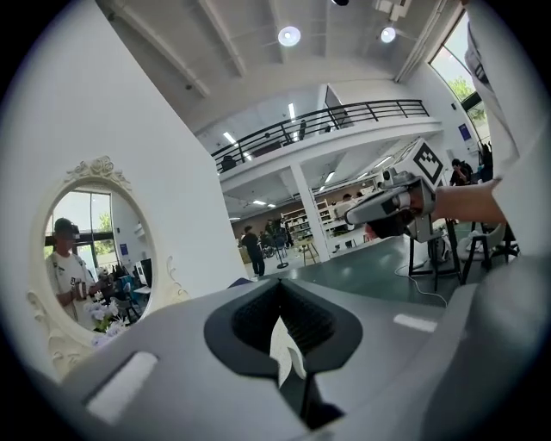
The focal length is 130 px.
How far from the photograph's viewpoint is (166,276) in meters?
0.453

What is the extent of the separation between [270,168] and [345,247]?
298.5cm

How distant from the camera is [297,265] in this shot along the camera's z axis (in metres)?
3.708

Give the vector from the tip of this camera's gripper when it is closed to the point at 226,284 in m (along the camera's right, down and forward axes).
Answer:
(-0.377, 0.435, 0.756)

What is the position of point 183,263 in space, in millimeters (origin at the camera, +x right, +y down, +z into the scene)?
(-489, 239, 580)

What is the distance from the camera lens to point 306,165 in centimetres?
324.9

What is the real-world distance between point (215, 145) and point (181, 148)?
4532 mm

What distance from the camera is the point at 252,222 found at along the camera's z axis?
5.754 meters

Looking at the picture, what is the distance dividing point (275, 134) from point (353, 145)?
1961 millimetres

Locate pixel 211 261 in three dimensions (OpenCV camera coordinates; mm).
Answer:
(-443, 290, 803)

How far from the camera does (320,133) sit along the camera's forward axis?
2941 millimetres

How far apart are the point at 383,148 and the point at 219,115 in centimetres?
520.8

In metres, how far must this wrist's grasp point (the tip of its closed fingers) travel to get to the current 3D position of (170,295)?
0.652

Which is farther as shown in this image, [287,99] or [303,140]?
[287,99]

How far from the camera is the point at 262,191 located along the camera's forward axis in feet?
14.425

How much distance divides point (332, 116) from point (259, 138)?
2038 millimetres

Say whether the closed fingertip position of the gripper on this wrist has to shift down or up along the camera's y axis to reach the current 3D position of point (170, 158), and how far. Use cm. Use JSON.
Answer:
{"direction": "up", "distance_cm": 44.0}

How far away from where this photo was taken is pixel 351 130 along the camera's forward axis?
94.45 inches

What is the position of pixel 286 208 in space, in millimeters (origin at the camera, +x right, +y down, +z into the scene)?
(431, -449, 5933)

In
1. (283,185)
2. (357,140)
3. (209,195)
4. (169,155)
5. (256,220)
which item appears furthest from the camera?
(256,220)

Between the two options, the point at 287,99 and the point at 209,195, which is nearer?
the point at 209,195

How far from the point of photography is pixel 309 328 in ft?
0.223

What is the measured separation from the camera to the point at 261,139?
316.0 cm

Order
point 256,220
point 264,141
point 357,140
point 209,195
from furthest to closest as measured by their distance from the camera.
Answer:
point 256,220
point 264,141
point 357,140
point 209,195

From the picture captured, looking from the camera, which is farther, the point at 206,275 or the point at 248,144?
the point at 248,144

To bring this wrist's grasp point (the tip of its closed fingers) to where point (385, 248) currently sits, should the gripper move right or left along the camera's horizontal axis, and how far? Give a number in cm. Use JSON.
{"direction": "right", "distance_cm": 242.0}

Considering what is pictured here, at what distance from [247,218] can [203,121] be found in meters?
4.168
